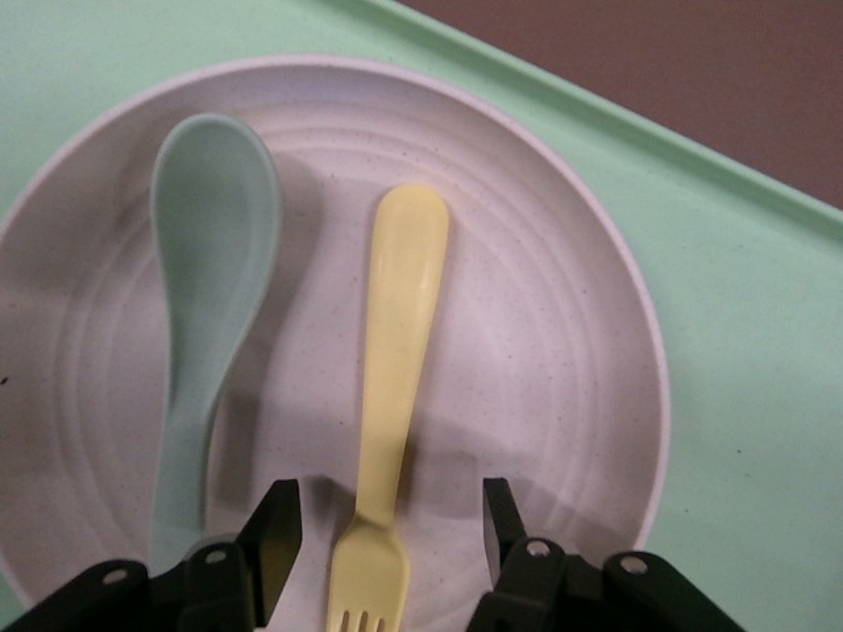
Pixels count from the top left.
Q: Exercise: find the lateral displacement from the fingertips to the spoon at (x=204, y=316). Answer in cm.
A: left: 5.4 cm
